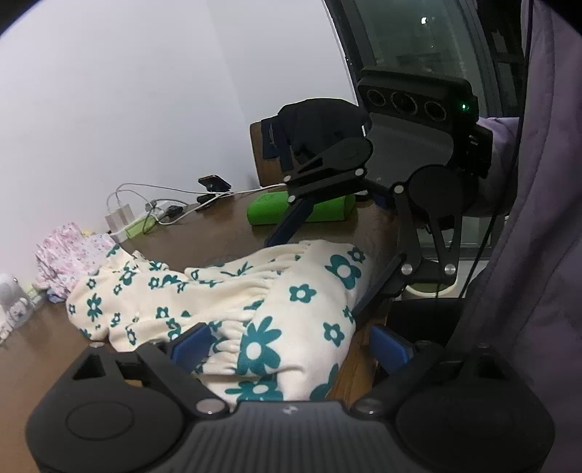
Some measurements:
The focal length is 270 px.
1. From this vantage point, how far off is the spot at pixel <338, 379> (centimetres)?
Around 15.2 cm
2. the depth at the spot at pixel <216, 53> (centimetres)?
Around 101.8 cm
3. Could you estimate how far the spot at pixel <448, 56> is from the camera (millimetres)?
Around 842 mm
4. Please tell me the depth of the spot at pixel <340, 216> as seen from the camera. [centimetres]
Around 35.0 cm
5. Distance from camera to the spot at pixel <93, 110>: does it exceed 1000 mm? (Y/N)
N
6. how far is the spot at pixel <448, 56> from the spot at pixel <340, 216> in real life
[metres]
Around 1.262 m
